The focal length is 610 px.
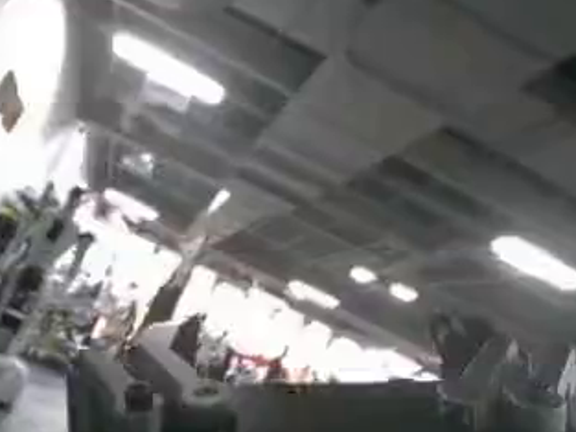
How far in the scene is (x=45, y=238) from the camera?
5.227 m

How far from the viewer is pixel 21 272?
5191 millimetres

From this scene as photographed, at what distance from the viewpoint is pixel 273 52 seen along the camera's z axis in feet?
23.062

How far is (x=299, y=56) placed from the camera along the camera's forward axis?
708.0 centimetres

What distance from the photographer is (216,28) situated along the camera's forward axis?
6928 millimetres
